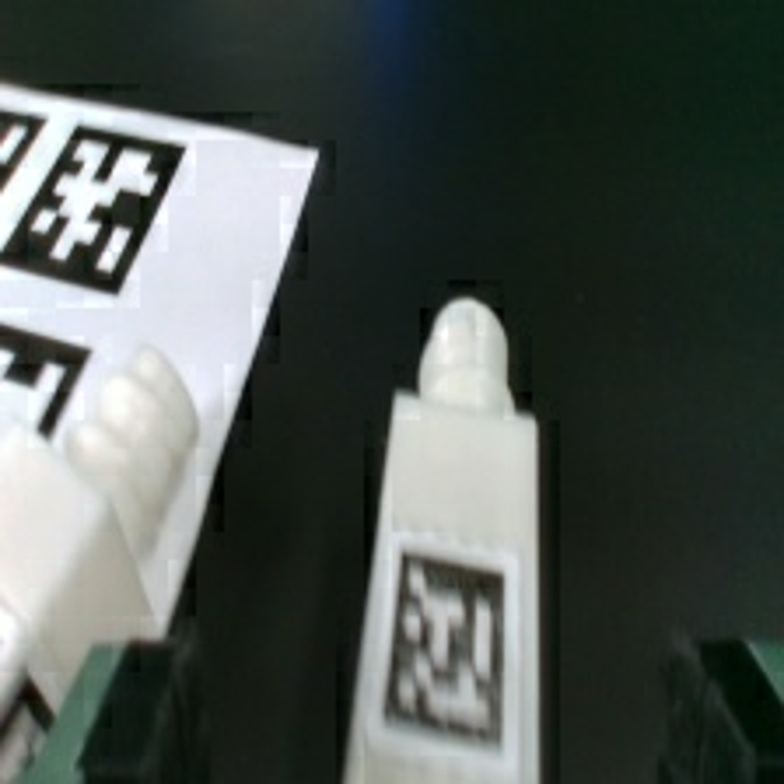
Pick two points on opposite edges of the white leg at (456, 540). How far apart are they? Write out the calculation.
Actual size ~ 3.1 cm
Endpoints: (376, 540), (537, 540)
Apparent size = 537 - 376 = 161 px
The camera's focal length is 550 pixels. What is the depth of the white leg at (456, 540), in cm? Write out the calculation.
Distance from the camera = focal length * actual size / apparent size = 550 * 3.1 / 161 = 10.6 cm
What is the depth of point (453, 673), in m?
0.10
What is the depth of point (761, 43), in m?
0.24
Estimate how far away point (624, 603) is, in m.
0.13
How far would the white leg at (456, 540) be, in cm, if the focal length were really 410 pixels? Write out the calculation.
Distance from the camera = focal length * actual size / apparent size = 410 * 3.1 / 161 = 7.9 cm
